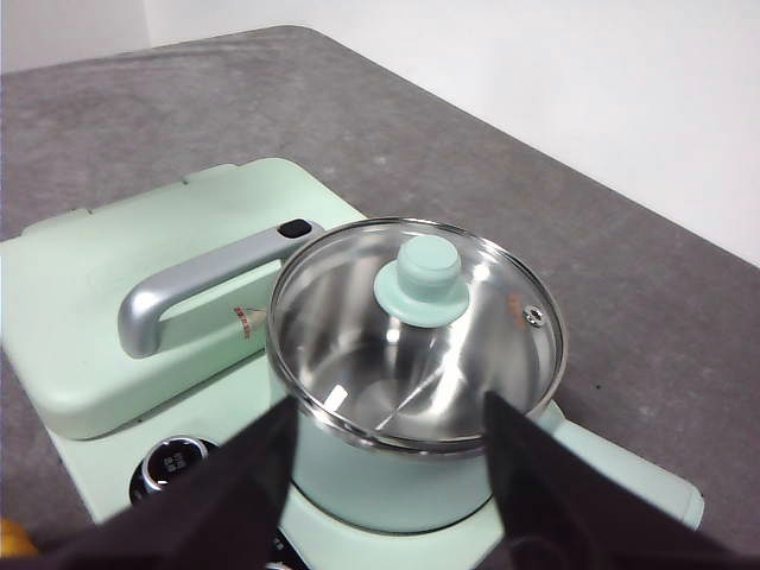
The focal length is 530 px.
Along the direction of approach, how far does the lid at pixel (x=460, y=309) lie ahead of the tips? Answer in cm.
Roughly 14.1 cm.

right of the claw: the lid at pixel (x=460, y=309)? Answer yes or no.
yes

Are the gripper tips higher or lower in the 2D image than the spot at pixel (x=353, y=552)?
Higher.

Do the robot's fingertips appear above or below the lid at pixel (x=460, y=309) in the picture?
Below.

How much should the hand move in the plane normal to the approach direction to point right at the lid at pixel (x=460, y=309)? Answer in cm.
Right 3.5 cm / down 3.7 cm.

